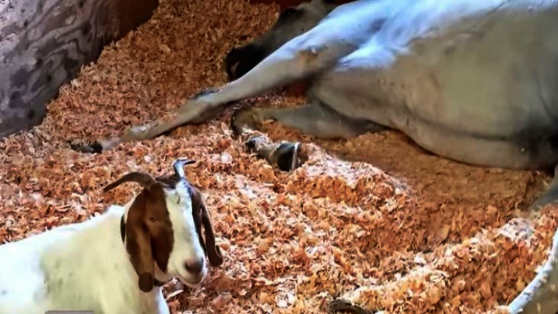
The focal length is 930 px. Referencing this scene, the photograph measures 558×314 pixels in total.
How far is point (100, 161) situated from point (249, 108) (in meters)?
0.68

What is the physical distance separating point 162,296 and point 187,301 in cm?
14

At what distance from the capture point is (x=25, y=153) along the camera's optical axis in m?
2.92

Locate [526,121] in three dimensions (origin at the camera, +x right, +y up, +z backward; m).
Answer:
(0.75, 0.11, -2.82)

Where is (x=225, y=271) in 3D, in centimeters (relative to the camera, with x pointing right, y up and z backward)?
(-14, -29, -239)

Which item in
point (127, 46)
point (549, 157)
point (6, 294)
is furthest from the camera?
point (127, 46)

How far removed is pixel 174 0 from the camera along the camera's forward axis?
13.0 ft

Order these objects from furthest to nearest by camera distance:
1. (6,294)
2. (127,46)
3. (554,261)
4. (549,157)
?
(127,46) → (549,157) → (554,261) → (6,294)

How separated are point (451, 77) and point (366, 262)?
766 mm

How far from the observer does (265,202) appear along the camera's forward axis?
8.80 ft

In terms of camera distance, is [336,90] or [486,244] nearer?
[486,244]

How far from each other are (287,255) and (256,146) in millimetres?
642

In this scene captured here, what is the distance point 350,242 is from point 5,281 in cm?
95

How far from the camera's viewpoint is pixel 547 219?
252 cm

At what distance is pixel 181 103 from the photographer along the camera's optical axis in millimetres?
3348

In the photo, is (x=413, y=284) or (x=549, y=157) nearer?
(x=413, y=284)

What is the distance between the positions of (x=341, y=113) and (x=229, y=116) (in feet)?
1.33

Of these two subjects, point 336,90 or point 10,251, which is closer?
point 10,251

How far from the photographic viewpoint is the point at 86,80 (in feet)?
10.9

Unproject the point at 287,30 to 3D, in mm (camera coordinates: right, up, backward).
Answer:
(31, 480, -3541)

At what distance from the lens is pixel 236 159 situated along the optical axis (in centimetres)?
294

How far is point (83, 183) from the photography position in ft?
8.95

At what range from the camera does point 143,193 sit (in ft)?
6.31
